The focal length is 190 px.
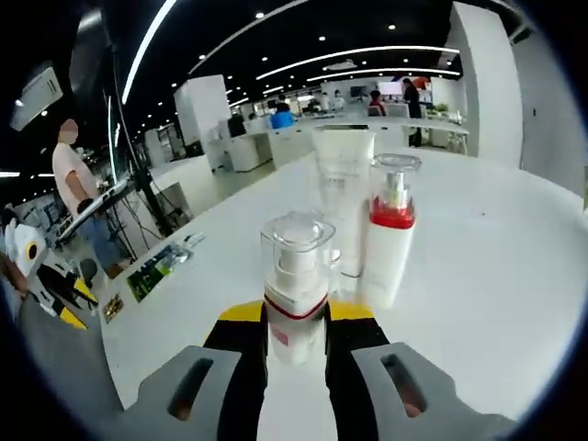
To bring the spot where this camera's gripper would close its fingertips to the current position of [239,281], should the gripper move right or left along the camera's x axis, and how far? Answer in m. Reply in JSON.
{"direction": "left", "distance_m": 0.095}

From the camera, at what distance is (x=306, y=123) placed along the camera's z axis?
2.975 m

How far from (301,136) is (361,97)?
10.421 ft

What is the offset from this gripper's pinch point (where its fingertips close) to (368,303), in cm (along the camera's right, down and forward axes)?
(7.0, 4.1, 6.0)

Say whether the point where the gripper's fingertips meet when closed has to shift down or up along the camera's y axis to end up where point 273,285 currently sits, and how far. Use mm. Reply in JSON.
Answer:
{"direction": "up", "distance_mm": 23}

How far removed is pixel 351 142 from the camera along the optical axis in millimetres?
140

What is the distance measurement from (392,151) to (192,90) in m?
4.553

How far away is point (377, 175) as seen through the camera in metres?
0.138

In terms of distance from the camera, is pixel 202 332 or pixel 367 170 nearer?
pixel 367 170

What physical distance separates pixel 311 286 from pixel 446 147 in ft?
15.471

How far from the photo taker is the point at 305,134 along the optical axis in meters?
2.516

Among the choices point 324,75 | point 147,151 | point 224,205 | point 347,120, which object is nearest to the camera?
point 224,205

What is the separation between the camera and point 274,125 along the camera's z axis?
2849 mm

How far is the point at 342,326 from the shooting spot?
74 millimetres

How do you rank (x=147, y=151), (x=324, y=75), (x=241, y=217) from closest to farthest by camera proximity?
(x=241, y=217), (x=147, y=151), (x=324, y=75)

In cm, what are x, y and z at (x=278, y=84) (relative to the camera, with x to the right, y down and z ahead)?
(-50.5, -404.8, 493.1)

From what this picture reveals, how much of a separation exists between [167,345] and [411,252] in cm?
37.1

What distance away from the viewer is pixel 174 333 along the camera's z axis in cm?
19.1

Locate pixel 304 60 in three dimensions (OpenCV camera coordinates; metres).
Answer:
(0.248, -4.220, 3.989)

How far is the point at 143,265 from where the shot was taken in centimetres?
33.4

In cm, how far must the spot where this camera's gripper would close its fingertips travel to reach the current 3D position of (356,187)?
9.1

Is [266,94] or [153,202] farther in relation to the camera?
[266,94]

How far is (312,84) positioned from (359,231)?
611.7cm

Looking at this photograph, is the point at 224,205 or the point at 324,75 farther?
the point at 324,75

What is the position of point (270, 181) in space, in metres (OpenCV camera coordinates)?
(-0.082, -0.116, 0.635)

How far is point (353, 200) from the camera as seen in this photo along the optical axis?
15.8 centimetres

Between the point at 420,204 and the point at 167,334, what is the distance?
511mm
